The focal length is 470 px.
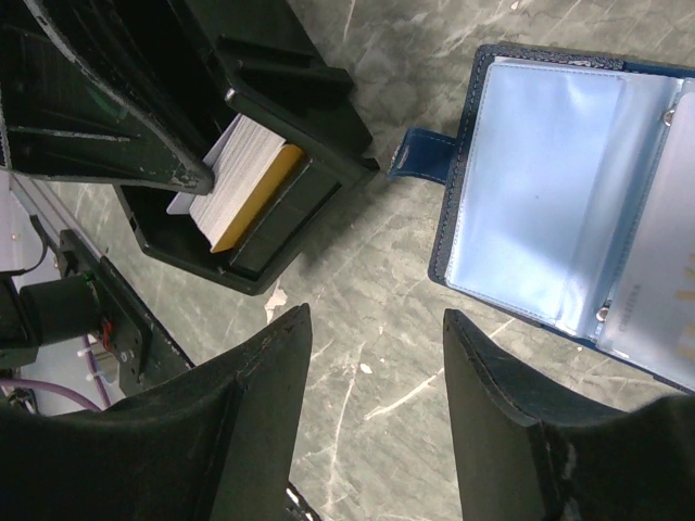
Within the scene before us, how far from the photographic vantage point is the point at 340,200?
0.221m

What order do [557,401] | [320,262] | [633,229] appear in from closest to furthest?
[557,401], [633,229], [320,262]

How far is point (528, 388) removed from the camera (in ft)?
0.264

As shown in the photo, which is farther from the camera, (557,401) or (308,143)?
(308,143)

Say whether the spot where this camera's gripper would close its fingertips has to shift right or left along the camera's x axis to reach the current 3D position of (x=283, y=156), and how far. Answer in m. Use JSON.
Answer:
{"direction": "left", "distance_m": 0.036}

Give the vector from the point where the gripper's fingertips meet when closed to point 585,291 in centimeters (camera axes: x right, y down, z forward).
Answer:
(8.0, -0.6, 1.8)

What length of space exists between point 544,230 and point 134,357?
43.2 centimetres

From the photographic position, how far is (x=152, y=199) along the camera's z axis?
0.891 ft

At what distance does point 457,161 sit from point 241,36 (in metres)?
0.108

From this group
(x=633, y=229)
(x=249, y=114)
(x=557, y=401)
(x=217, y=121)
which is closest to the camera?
(x=557, y=401)

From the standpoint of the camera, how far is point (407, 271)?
0.781 feet

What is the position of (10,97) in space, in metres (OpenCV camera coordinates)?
(-0.129, -0.063, 0.192)

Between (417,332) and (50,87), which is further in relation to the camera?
(417,332)

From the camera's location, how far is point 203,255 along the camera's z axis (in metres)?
0.262

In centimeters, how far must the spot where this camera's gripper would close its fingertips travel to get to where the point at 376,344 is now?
11.7

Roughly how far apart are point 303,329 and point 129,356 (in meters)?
0.409

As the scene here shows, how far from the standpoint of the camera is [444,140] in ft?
0.657

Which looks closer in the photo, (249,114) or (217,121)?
(249,114)

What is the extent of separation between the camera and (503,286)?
189mm

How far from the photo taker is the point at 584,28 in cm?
16.1

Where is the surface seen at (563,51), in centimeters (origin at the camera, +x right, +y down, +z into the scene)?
(8.0, -7.8, 16.7)

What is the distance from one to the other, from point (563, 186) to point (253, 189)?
13.4 cm

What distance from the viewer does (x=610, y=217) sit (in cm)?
15.5

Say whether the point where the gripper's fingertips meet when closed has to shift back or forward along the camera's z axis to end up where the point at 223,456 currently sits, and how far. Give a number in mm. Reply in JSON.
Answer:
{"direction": "back", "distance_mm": 74}

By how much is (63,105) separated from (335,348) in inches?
7.12

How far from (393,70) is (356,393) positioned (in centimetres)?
18.0

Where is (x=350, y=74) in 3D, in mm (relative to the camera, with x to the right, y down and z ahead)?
(2, -95, 241)
